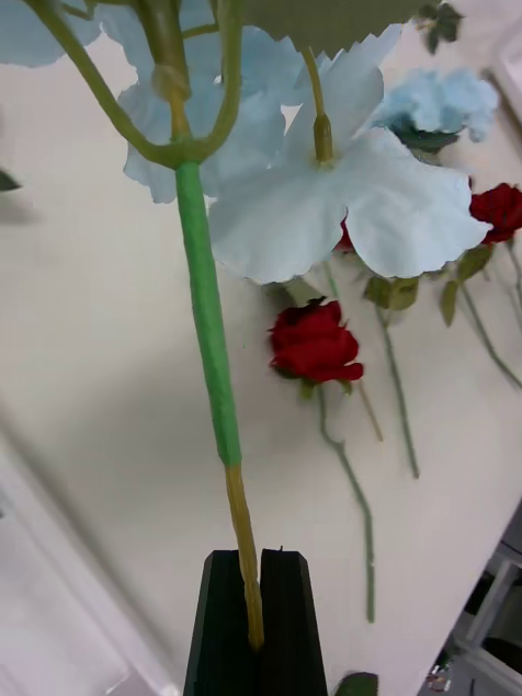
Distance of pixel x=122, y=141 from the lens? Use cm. ~38.0 centimetres
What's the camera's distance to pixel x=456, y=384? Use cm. ~52.2 centimetres
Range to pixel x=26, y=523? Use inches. ~10.1 inches
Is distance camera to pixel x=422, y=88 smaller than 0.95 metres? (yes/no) yes
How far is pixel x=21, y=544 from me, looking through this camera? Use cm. ~27.9 centimetres
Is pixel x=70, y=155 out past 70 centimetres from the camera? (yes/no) no
